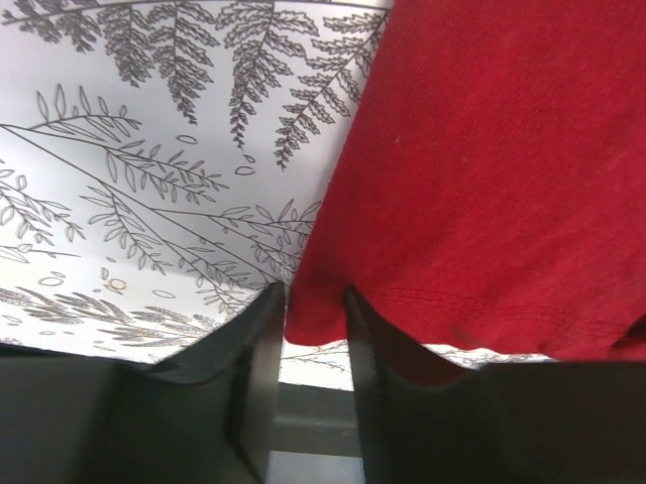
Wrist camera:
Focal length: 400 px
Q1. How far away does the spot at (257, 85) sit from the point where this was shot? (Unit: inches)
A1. 3.6 inches, roughly.

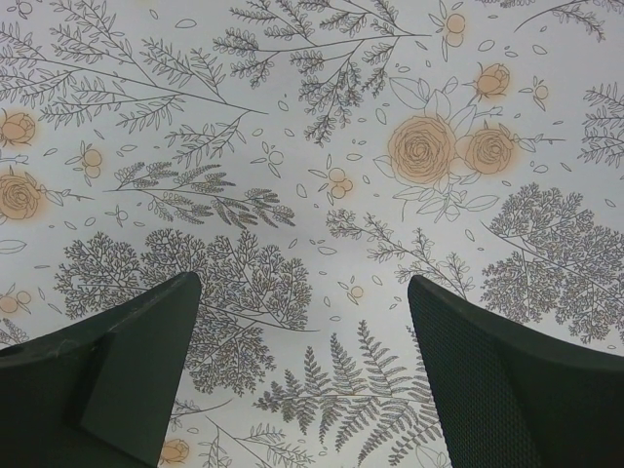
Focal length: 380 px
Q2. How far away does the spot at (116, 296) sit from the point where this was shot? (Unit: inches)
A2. 9.2 inches, roughly.

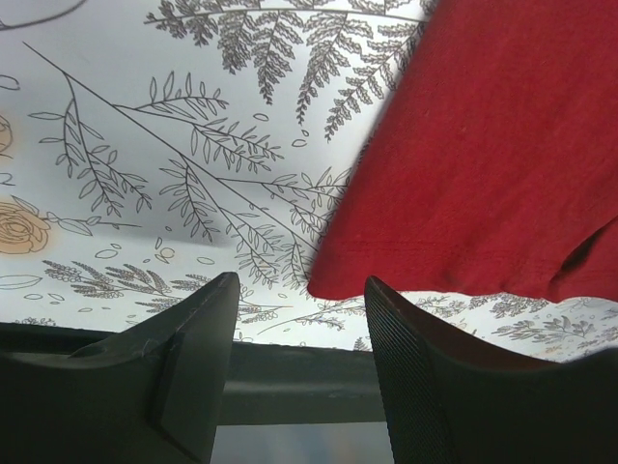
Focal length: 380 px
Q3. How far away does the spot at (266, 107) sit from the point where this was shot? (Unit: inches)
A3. 4.8 inches, roughly.

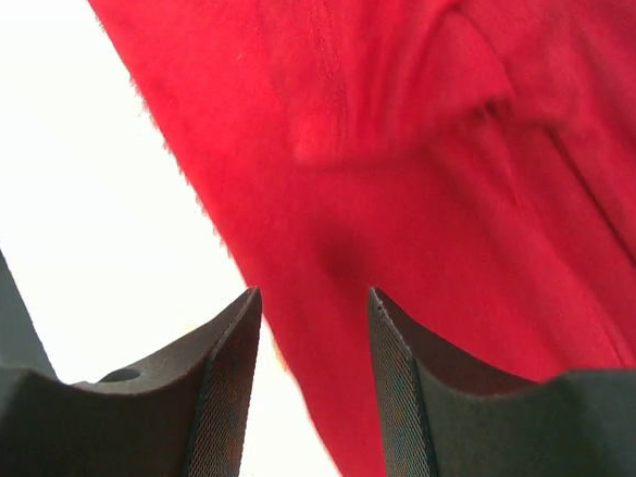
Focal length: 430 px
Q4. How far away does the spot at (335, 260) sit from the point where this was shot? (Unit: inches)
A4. 7.4 inches, roughly.

